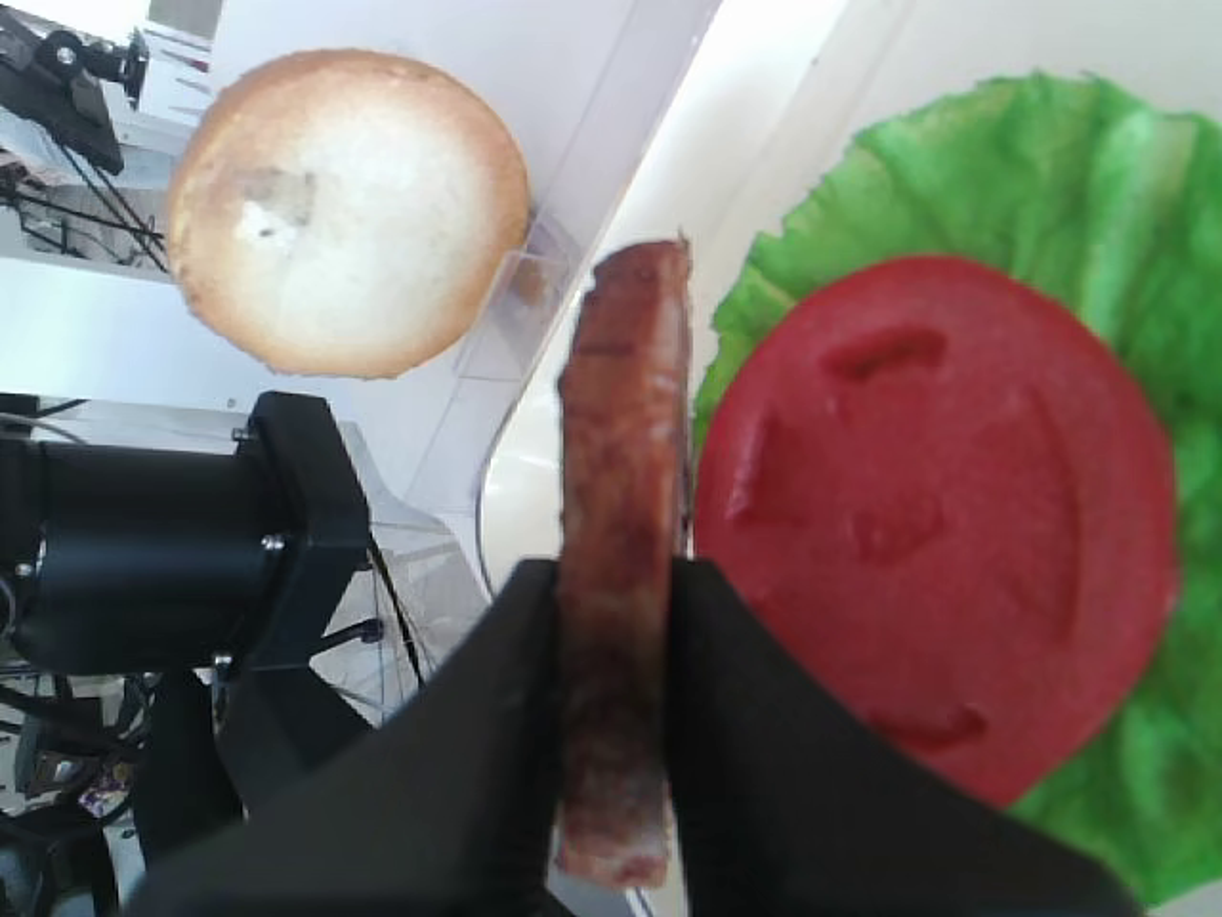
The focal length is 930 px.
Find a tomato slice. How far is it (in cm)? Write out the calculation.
Location: (936, 497)
Endpoints: (772, 335), (1137, 677)
Size in the image = √((1137 − 772)² + (677 − 335)²) = 500 px
Real size ≈ 7.6 cm
Depth = focal length × real size ÷ size in the image = 930 × 7.6 ÷ 500 = 14.1 cm
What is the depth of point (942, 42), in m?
0.18
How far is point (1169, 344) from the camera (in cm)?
12.5
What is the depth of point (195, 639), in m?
0.40
